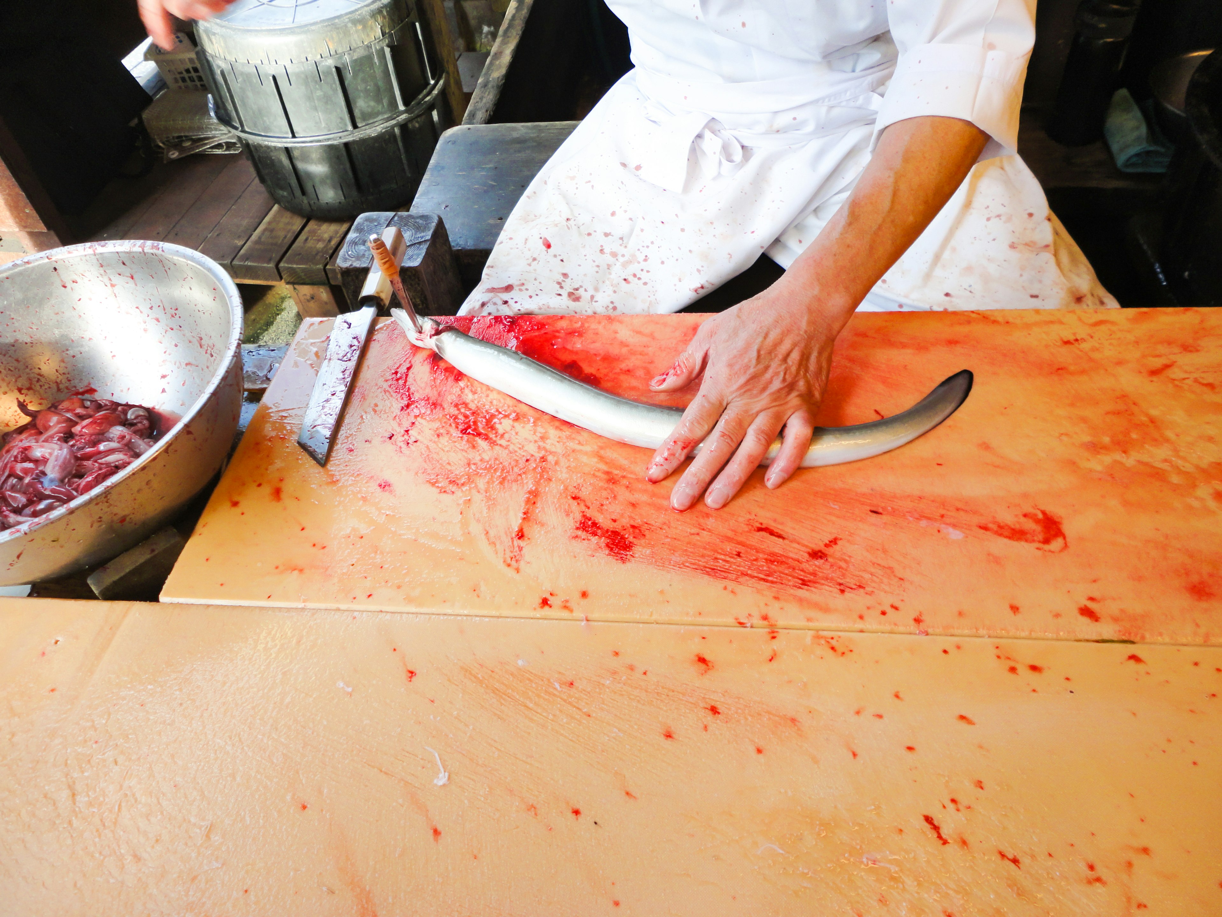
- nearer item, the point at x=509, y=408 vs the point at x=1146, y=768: the point at x=1146, y=768
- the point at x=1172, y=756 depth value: 57.7cm
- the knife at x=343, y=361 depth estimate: 86.8cm
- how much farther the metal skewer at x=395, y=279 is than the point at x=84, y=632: 11.8cm
